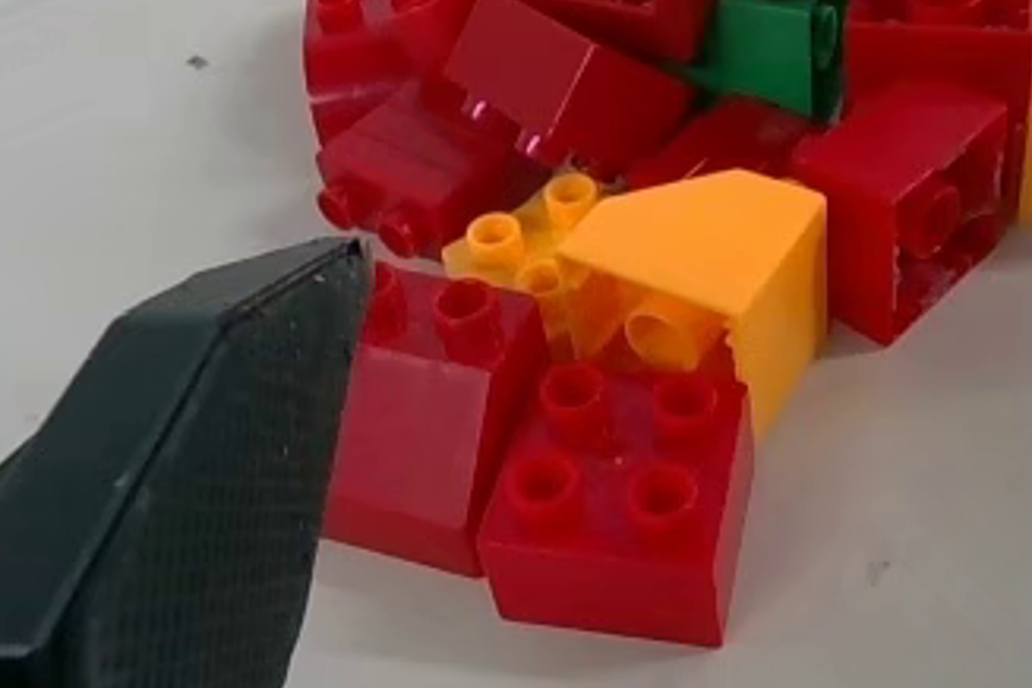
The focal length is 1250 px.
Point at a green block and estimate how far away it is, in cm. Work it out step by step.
Location: (771, 48)
Opposite edges: (715, 23), (840, 55)
Size in pixels = √((840 − 715)² + (55 − 23)²) = 129 px
Real size ≈ 2.2 cm
Depth = focal length × real size ÷ size in pixels = 1250 × 2.2 ÷ 129 = 21.3 cm
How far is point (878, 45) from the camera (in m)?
0.197
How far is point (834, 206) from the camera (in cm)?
18.1
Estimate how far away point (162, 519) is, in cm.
6.5
